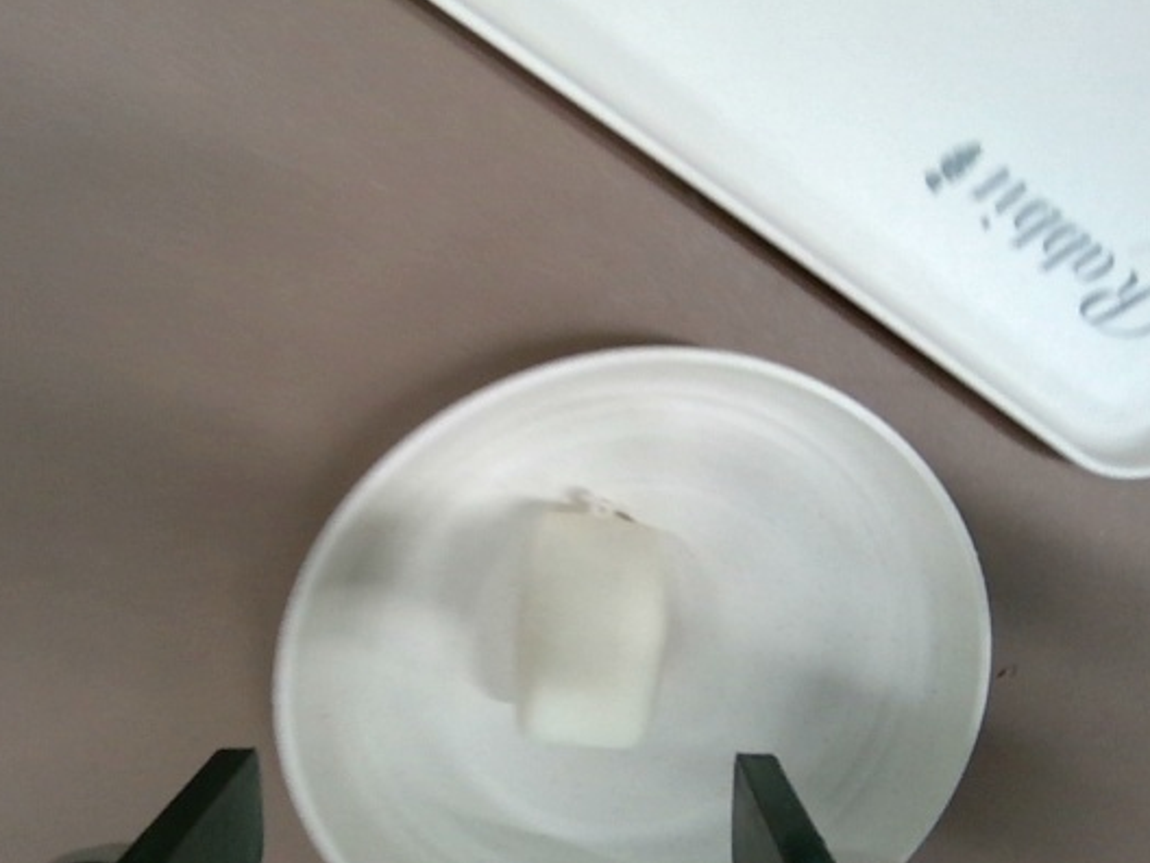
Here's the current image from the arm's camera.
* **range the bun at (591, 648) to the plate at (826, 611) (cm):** 8
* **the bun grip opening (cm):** 4
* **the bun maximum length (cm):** 7
